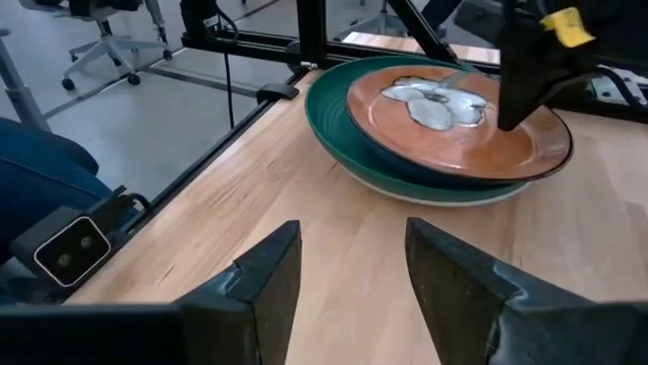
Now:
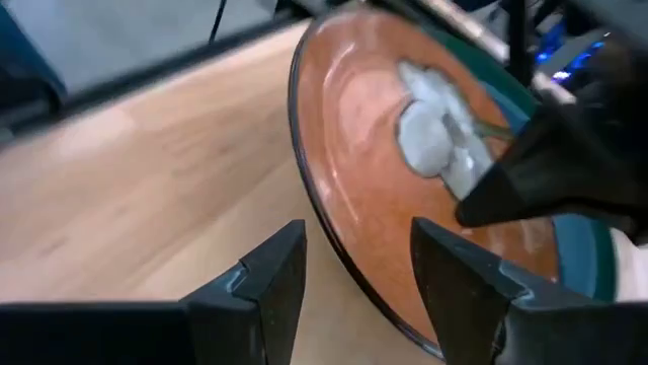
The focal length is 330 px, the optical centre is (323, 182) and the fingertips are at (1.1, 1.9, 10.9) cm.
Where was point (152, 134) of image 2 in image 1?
[202, 203]
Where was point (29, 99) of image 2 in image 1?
[135, 209]
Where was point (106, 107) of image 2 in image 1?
[173, 199]
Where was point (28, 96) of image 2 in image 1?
[133, 209]
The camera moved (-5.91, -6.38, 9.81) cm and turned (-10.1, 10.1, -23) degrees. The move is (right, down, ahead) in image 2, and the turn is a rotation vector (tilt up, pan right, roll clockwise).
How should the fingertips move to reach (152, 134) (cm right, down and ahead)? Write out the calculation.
In image 1: (202, 203)
Lens distortion: small
Corrected for the turn = (202, 203) rotated by (10.1, -10.1, 23) degrees = (143, 79)
Shift in y = 79 - 134 = -55 px
Pixels from centre = 79 - 182 = -103 px
Depth = (focal length * move down - pixels from centre * move ahead) / shift = (330 * (-6.38) - (-103) * 9.81) / (-55) = (-2105.4 - (-1010.43)) / (-55) = -1094.97 / (-55) = 19.9 cm
Right of the camera: about -10.4 cm
Down from the camera: about -3.0 cm
From the fingertips = (right, down, depth) - fingertips = (-10.4, -3.0, 19.9) - (1.1, 1.9, 10.9) = (-11.5, -4.9, 9.0) cm
Is that point where the fingertips would close? no
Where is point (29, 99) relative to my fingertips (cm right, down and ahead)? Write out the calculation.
In image 1: (135, 209)
Lens distortion: small
Corrected for the turn = (135, 209) rotated by (10.1, -10.1, 23) degrees = (62, 51)
Shift in y = 51 - 99 = -48 px
Pixels from centre = 51 - 182 = -131 px
Depth = (focal length * move down - pixels from centre * move ahead) / shift = (330 * (-6.38) - (-131) * 9.81) / (-48) = (-2105.4 - (-1285.11)) / (-48) = -820.29 / (-48) = 17.1 cm
Right of the camera: about -15.4 cm
Down from the camera: about -4.4 cm
From the fingertips = (right, down, depth) - fingertips = (-15.4, -4.4, 17.1) - (1.1, 1.9, 10.9) = (-16.5, -6.3, 6.2) cm
Is that point where the fingertips would close? no
